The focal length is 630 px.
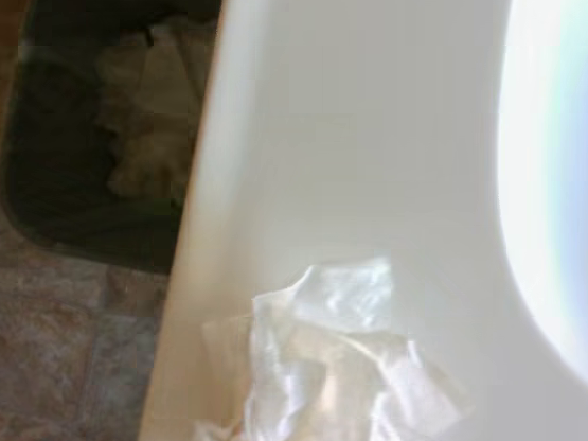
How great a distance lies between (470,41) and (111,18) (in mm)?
664

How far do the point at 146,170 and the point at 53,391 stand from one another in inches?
17.91

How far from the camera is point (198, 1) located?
0.843 meters

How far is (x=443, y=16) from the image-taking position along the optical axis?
0.851ft

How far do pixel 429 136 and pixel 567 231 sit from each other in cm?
7.3

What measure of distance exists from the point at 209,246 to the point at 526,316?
0.133m

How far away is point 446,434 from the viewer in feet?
0.844

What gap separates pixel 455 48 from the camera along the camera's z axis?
260 millimetres

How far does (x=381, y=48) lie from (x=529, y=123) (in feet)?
0.228

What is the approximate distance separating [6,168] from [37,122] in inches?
2.72

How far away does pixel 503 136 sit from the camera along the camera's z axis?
0.263 metres

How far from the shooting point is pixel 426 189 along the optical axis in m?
0.260

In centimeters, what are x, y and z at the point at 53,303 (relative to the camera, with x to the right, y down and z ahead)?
(-40.4, 14.0, 107.5)

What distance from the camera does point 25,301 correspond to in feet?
3.525

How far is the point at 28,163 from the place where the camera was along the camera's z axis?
2.346 feet

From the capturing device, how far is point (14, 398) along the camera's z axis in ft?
3.563

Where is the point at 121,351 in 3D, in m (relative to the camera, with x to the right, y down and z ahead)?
(-0.294, 0.223, 1.083)

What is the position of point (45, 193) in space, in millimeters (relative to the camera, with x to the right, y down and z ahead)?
(-287, -31, 739)
